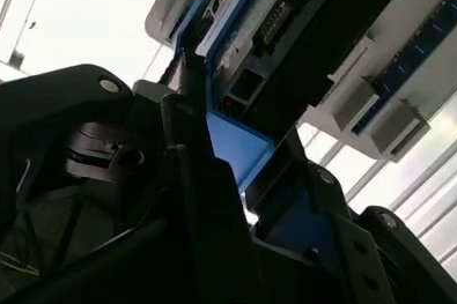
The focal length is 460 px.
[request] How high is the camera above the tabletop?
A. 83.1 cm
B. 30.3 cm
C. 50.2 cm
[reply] B
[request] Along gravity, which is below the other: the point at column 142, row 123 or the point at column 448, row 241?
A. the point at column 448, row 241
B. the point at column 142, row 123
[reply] A
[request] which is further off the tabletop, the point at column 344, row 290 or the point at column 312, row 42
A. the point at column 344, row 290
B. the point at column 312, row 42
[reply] A
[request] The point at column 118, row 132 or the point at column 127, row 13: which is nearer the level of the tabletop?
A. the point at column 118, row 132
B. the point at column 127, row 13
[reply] B
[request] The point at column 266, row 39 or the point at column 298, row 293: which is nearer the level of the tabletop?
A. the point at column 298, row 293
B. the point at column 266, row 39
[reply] B
